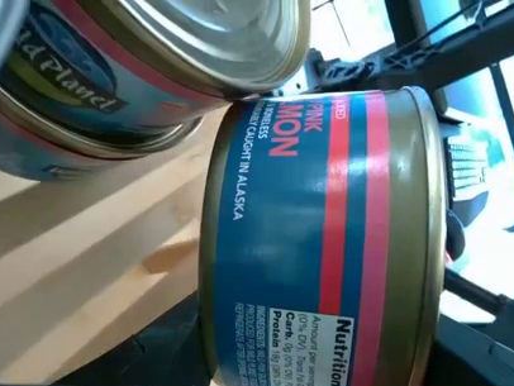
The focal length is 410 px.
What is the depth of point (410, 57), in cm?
48.2
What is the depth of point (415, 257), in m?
0.066
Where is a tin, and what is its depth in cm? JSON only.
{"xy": [125, 65], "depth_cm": 7.8}
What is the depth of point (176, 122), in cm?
10.6
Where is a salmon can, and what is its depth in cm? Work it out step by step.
Location: (323, 225)
Edges: (200, 247), (443, 256)
Apparent span = sqrt((443 - 200)^2 + (256 - 247)^2) = 243 px
Real span: about 4.1 cm
Distance from the camera = focal length * real span / apparent span = 410 * 4.1 / 243 = 6.9 cm
